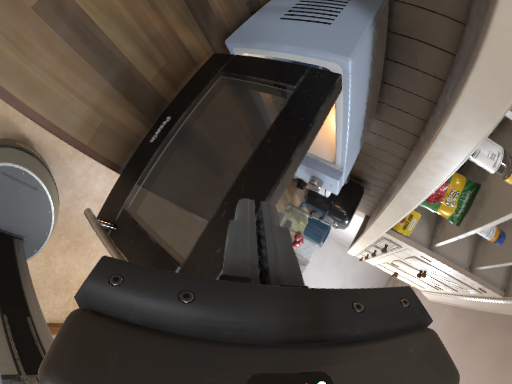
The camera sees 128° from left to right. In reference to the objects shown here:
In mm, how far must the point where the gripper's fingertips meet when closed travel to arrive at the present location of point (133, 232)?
181

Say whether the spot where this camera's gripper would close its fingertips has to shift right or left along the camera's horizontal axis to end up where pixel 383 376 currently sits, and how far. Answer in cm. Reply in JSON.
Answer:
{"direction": "right", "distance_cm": 3.1}

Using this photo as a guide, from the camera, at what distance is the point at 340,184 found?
0.59 metres

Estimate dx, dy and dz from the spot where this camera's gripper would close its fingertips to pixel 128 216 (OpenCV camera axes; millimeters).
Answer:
(-162, 17, 108)

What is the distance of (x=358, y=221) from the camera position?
195.7cm

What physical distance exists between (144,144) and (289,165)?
212 mm

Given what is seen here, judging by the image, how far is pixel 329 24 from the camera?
0.28 metres

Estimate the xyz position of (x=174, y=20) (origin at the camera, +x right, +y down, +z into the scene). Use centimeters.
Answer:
(-12.0, -25.2, 25.5)

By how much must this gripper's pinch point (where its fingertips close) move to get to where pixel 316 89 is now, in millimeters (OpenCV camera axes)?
(70, -133, 88)

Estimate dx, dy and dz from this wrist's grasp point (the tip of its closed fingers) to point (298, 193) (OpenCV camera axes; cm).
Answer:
(21.3, -0.7, 97.8)

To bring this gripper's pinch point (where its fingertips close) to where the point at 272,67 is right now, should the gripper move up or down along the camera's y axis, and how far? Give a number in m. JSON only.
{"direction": "up", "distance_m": 0.180}

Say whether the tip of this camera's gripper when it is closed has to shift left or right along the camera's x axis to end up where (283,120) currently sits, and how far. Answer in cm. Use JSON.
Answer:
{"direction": "right", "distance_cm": 3.0}

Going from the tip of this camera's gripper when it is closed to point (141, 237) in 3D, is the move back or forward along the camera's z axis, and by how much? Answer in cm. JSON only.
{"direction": "forward", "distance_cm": 9.0}

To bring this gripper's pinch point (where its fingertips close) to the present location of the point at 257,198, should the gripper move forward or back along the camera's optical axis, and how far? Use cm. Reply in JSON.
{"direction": "forward", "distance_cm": 6.3}

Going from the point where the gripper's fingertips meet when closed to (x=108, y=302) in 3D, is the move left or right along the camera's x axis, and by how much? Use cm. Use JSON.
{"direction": "left", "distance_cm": 3.6}

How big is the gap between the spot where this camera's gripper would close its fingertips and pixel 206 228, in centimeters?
8.6

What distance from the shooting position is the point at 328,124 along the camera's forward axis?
0.58 meters

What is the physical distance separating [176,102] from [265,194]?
0.682 ft

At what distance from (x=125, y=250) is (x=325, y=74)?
12.82 inches

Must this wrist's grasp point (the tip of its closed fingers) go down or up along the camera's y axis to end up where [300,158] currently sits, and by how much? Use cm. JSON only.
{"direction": "up", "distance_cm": 4.9}
